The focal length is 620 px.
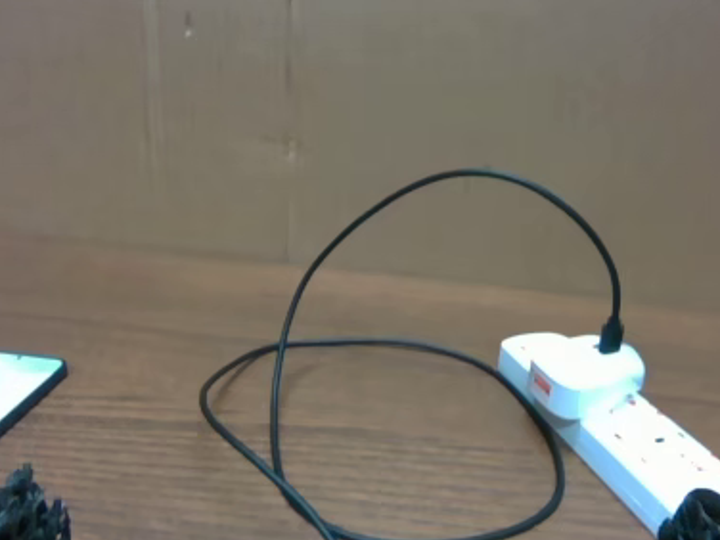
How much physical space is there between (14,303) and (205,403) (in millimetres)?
250

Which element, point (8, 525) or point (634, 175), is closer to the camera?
point (8, 525)

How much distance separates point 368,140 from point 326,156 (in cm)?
4.5

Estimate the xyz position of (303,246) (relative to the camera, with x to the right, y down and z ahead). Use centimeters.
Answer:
(-5.8, -2.4, 65.1)

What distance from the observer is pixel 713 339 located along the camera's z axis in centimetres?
53.6

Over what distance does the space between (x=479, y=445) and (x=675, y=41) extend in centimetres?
38.1

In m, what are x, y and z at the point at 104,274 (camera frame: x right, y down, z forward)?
(-0.250, 0.005, 0.615)

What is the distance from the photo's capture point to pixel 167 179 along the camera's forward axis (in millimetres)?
651

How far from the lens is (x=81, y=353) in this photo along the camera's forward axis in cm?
48.0

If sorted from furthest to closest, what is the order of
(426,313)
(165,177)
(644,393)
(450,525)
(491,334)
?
1. (165,177)
2. (426,313)
3. (491,334)
4. (644,393)
5. (450,525)

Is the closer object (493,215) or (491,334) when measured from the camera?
(491,334)

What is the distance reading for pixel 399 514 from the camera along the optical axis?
1.112ft

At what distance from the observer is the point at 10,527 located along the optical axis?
80 mm

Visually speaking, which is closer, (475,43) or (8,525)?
(8,525)

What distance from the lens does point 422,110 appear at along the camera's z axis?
580mm

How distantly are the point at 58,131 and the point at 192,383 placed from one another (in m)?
0.360

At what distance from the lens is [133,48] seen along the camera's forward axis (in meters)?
0.609

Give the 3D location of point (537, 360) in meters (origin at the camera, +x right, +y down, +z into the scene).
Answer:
(0.116, 0.059, 0.401)

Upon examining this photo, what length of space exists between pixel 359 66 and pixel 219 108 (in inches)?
5.69

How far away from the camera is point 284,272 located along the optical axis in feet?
2.091

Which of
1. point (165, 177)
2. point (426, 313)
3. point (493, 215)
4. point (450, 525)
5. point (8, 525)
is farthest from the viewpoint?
point (165, 177)

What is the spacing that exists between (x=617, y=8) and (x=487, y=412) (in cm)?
35.6

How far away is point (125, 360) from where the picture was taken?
1.553ft
